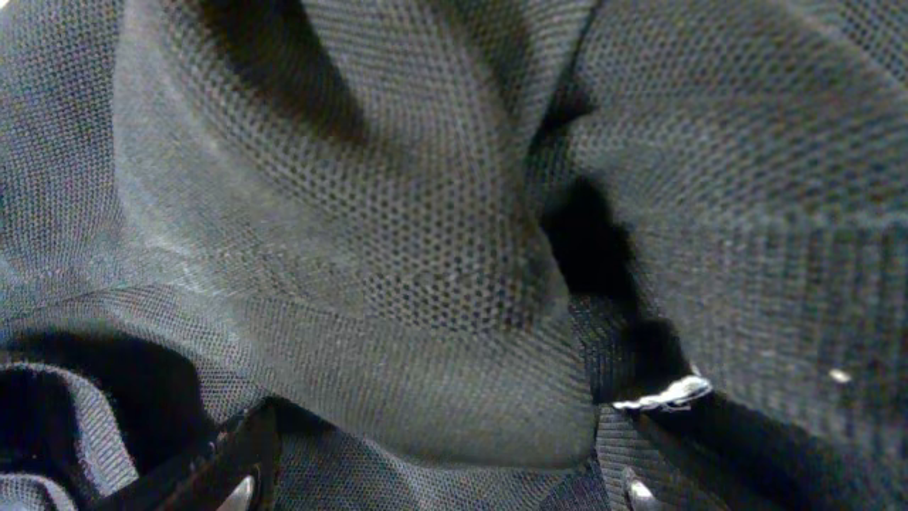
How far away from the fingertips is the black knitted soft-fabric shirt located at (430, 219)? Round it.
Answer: The distance from the fingertips to the black knitted soft-fabric shirt located at (430, 219) is 5 cm.
